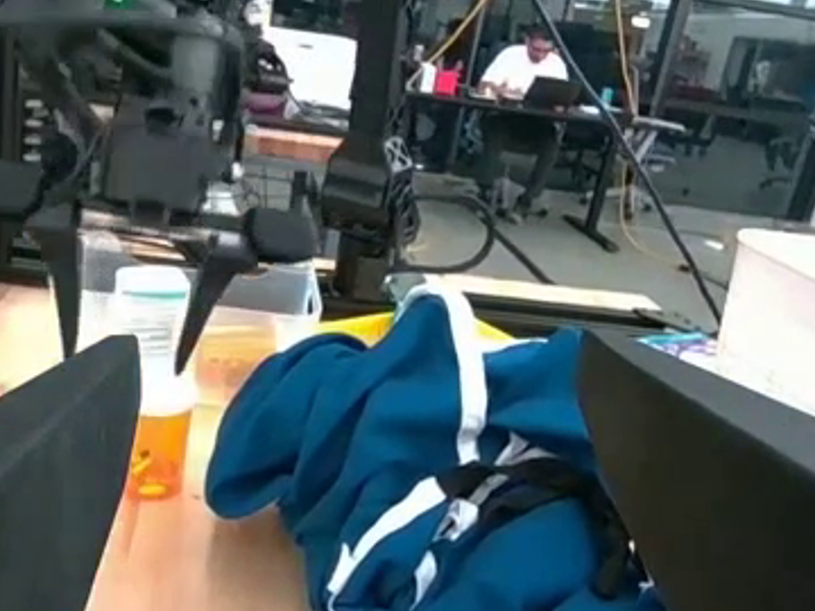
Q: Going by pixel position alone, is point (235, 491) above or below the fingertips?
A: below
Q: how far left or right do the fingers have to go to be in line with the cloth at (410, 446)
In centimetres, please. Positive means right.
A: +3.4
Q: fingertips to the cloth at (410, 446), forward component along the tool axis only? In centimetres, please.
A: 17.8
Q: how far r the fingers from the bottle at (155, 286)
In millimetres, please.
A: 424
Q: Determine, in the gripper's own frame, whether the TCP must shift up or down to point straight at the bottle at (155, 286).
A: down
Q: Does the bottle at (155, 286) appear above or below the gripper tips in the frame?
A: above
